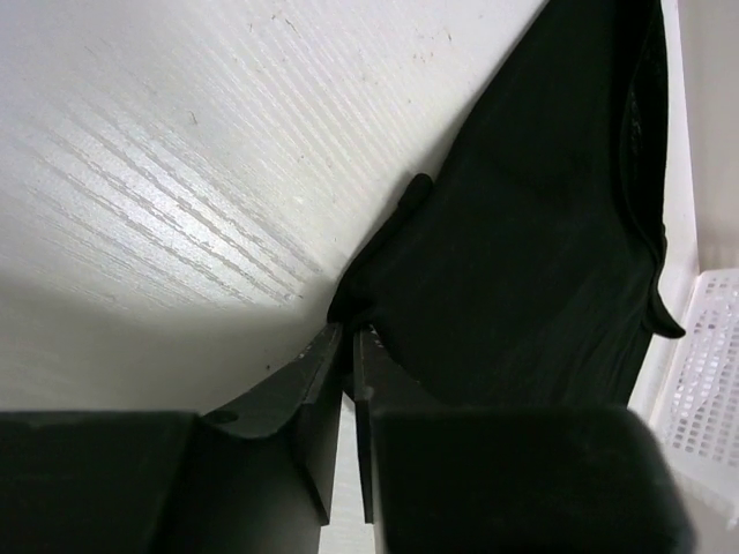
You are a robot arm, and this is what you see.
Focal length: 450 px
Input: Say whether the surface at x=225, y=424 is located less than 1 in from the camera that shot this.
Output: No
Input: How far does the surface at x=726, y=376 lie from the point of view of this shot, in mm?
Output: 568 mm
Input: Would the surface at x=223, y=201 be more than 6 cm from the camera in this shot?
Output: Yes
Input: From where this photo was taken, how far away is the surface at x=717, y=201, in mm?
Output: 567 mm
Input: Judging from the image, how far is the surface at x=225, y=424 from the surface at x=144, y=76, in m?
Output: 0.08 m
